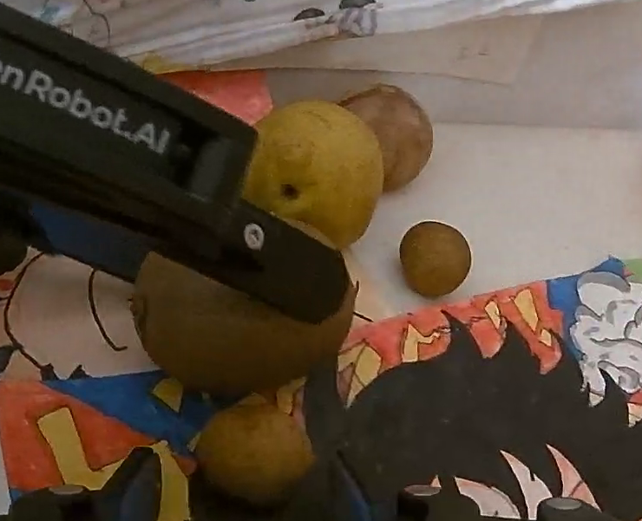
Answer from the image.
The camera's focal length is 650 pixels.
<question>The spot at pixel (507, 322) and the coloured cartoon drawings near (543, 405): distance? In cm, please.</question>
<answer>3.7cm</answer>
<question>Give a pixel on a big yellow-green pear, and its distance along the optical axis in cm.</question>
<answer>(313, 169), 21.1cm</answer>
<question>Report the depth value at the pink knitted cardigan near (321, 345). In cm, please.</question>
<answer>I can't find the pink knitted cardigan in this picture.</answer>
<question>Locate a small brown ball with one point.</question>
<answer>(435, 257)</answer>
